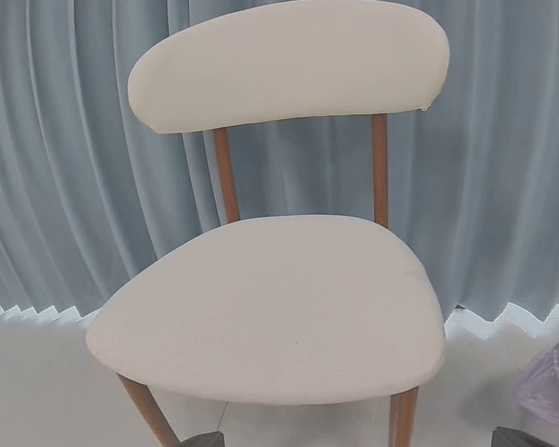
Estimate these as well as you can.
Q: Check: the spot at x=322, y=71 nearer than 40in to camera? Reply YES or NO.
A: YES
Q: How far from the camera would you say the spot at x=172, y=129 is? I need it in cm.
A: about 48.5cm
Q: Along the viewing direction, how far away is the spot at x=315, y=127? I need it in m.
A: about 0.675m
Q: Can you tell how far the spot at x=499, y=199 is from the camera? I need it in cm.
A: about 59.8cm
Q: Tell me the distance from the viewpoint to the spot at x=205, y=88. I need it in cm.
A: about 45.5cm
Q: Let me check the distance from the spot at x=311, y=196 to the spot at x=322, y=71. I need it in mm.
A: about 336mm
